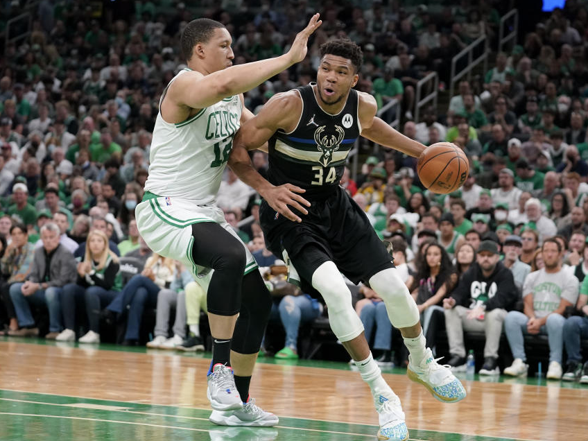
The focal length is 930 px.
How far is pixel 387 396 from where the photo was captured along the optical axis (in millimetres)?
4877

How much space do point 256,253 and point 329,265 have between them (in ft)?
20.4

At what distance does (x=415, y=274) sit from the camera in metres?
10.1

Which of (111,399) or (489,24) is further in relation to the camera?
(489,24)

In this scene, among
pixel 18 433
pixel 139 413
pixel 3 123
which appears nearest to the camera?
pixel 18 433

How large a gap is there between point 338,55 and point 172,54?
47.1ft

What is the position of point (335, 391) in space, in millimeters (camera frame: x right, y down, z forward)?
(323, 1316, 7165)

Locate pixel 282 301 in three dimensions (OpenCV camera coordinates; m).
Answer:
(-0.13, 0.90, 10.39)

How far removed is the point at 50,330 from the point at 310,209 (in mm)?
7501

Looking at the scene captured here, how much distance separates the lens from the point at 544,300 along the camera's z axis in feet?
31.2

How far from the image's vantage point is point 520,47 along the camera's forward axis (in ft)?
53.7

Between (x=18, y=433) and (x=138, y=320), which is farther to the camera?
(x=138, y=320)

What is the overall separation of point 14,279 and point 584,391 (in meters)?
7.66

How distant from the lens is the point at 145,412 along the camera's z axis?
18.2 feet

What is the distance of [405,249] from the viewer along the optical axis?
10.5 m

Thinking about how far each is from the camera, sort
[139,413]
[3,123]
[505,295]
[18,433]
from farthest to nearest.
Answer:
1. [3,123]
2. [505,295]
3. [139,413]
4. [18,433]

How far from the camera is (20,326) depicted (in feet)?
39.8

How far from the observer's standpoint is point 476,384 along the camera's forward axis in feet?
26.9

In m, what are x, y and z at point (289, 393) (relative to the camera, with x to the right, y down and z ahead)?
(-0.03, 1.28, 6.87)

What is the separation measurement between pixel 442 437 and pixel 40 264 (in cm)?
823

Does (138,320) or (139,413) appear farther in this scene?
(138,320)

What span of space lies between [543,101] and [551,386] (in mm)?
7215

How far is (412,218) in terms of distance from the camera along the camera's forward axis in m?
11.9
